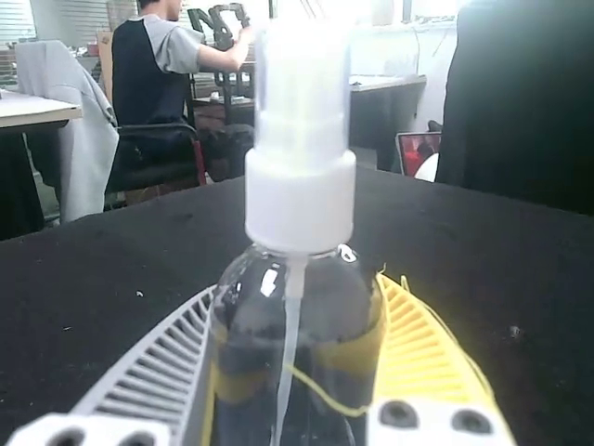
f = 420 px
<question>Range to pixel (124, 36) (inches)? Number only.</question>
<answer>61.5</answer>
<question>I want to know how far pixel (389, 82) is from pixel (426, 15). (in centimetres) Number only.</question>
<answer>47.0</answer>
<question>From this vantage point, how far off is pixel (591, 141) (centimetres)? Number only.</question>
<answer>46.9</answer>
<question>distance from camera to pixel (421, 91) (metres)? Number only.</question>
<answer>2.147</answer>
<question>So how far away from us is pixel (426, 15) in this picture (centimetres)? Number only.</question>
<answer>216.5</answer>
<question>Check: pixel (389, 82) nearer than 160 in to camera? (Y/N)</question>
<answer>Y.</answer>
